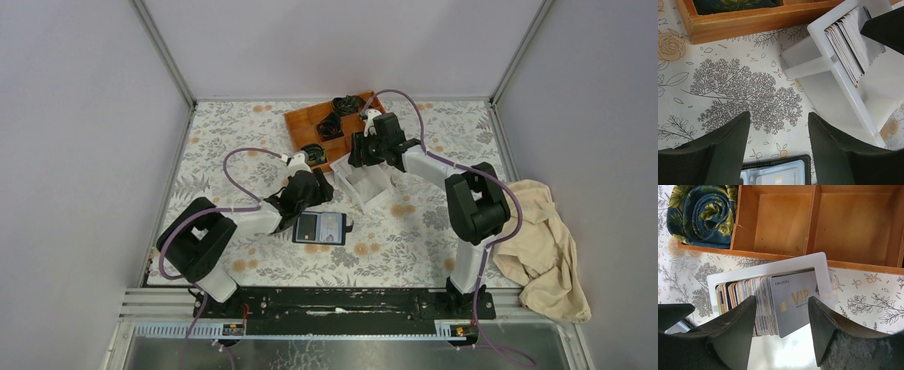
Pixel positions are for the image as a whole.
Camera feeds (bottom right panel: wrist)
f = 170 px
> need to line the fingers up with the grey VIP card located at (793, 300), which way, left or right? Answer in a sentence.
In the photo, the grey VIP card located at (793, 300) is found to the right of the gripper.
